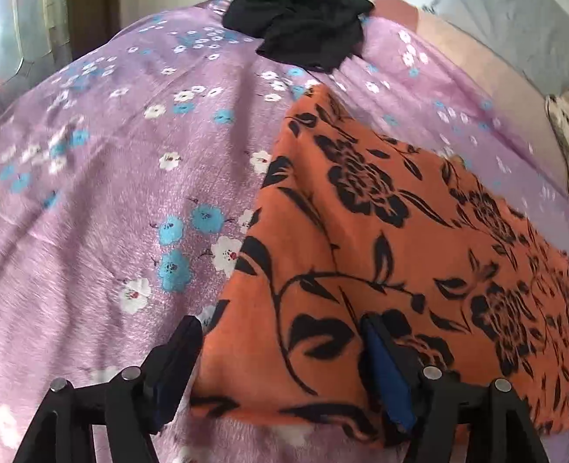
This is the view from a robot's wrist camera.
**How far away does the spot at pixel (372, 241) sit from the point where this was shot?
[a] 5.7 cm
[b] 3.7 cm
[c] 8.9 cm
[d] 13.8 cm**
[d] 13.8 cm

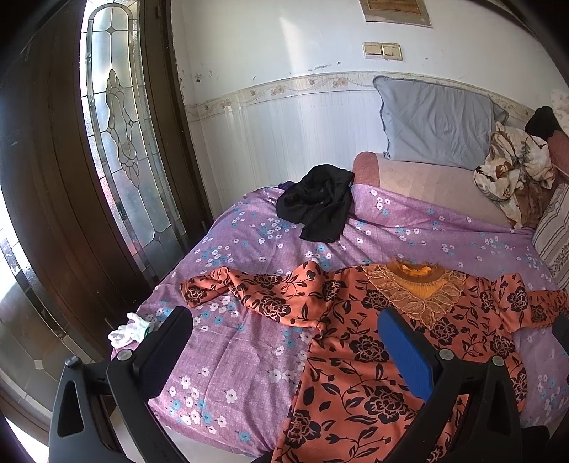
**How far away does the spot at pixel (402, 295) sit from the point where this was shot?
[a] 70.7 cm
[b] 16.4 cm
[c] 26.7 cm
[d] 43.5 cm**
[d] 43.5 cm

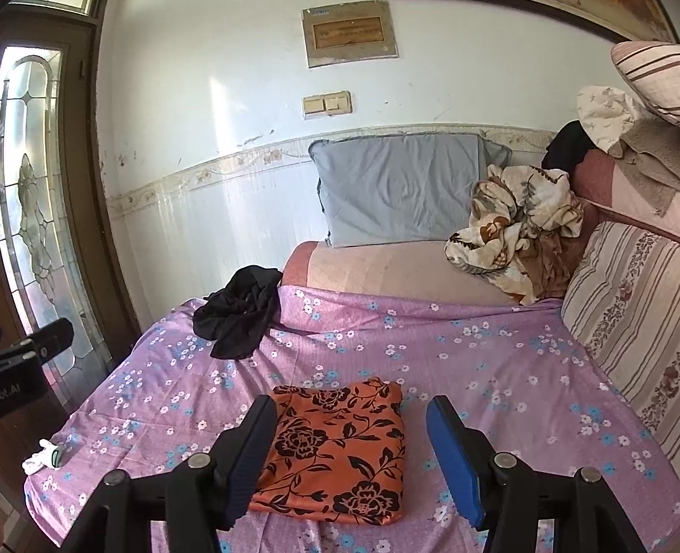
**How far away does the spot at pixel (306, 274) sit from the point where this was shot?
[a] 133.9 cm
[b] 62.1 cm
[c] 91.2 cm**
[c] 91.2 cm

